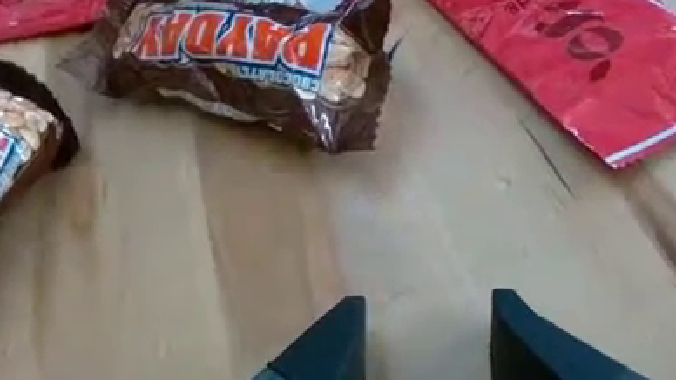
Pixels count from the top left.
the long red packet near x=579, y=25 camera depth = 147mm
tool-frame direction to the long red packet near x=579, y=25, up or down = Up
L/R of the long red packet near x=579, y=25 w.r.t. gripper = Right
